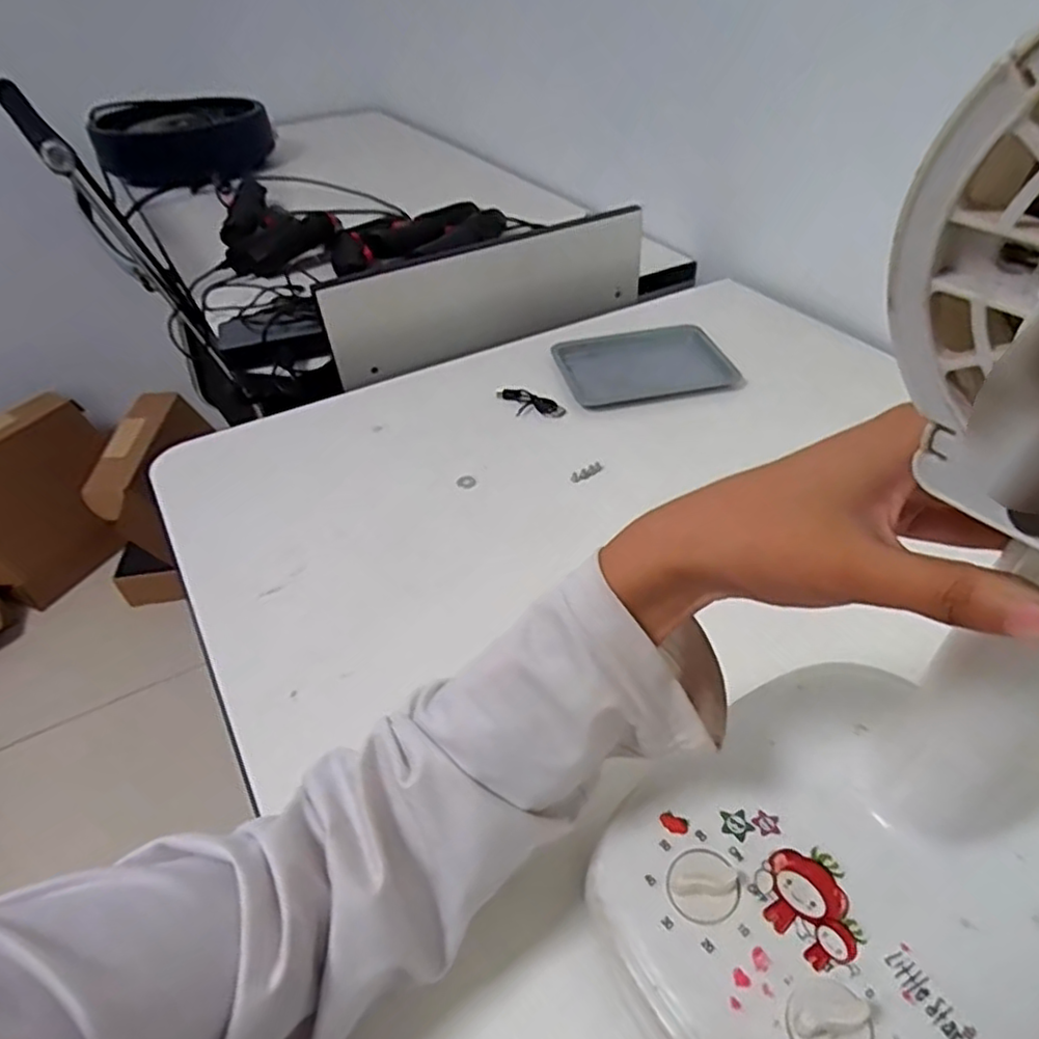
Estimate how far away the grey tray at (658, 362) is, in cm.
71.7
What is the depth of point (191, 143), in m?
1.188
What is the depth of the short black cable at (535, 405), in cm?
66.4
